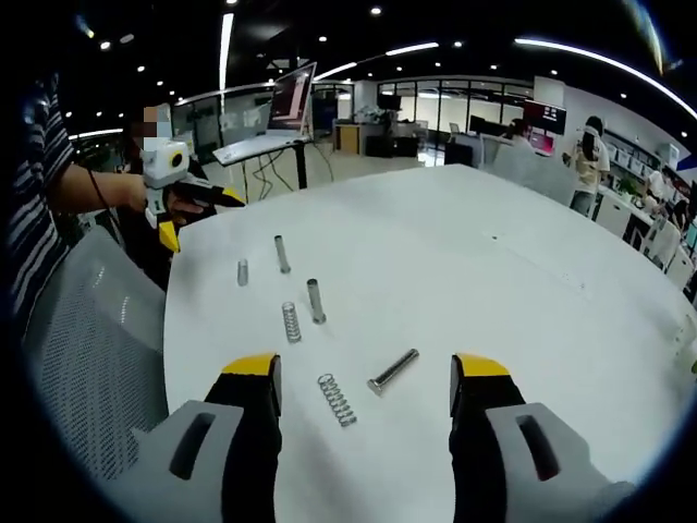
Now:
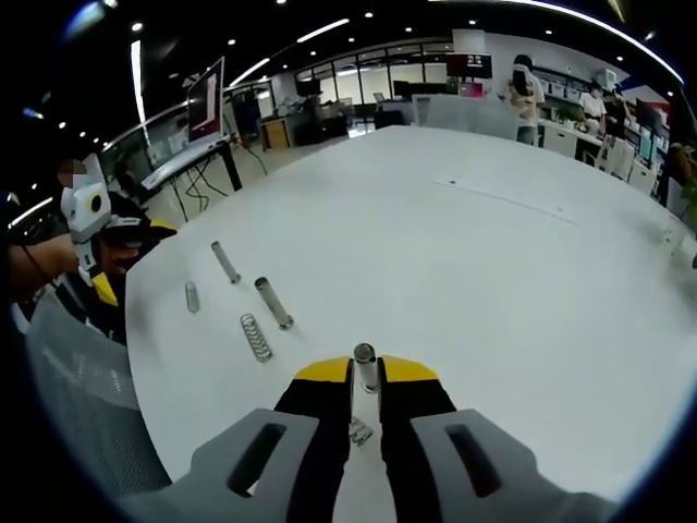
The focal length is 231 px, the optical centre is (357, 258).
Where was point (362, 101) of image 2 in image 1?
[437, 128]
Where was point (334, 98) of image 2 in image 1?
[412, 118]
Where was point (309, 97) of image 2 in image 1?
[388, 111]
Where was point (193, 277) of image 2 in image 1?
[247, 255]
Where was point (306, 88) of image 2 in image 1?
[386, 102]
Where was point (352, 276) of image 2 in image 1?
[383, 297]
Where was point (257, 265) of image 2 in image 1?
[308, 263]
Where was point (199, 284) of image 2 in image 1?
[251, 263]
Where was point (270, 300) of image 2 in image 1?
[314, 297]
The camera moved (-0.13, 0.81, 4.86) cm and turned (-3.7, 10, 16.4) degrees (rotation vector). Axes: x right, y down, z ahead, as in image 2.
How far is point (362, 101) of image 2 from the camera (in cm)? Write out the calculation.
Match in image 1: (437, 128)
Lens distortion: too large to triangulate
Depth: about 459.5 cm
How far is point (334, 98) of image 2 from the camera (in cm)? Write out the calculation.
Match in image 1: (412, 118)
Lens distortion: too large to triangulate
Depth: about 472.8 cm
